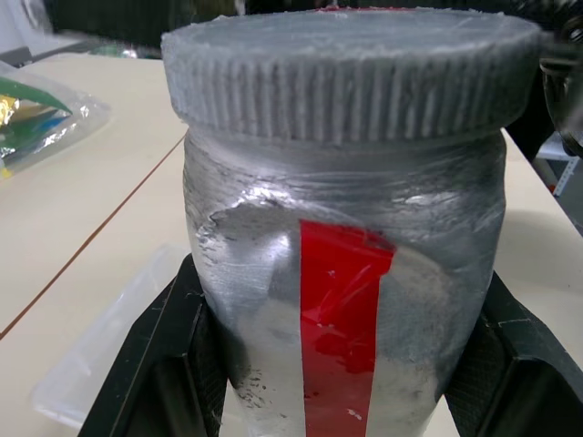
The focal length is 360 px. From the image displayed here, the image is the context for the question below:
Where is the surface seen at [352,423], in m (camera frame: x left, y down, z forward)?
(-0.012, 0.039, 0.068)

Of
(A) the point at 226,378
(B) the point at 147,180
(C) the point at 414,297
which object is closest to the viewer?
(C) the point at 414,297

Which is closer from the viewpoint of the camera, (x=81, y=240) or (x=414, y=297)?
(x=414, y=297)

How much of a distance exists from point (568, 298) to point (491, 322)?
226mm

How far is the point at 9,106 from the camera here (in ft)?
1.077

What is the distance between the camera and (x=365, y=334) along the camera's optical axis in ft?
0.183

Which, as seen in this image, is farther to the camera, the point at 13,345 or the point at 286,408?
the point at 13,345

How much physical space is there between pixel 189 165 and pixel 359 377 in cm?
4.6

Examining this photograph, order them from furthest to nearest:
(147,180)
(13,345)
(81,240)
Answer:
(147,180) → (81,240) → (13,345)

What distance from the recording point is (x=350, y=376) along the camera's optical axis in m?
0.060

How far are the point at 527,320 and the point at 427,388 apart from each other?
0.021m

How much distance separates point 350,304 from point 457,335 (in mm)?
21

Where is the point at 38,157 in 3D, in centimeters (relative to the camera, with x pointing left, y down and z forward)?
(24.4, -6.0, 34.2)

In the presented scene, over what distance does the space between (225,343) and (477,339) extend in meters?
0.046

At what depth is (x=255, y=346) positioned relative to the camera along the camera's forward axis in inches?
2.45

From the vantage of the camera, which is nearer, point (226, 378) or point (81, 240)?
point (226, 378)

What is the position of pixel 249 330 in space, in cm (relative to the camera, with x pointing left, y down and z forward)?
(0.7, 1.9, 6.1)

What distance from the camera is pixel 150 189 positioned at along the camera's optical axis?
32.1 cm

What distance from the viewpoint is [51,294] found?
0.222m

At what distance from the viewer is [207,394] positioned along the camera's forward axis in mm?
65

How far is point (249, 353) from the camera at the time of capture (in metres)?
0.064

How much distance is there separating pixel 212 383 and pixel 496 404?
5.0 centimetres

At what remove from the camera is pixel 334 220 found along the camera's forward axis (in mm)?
53
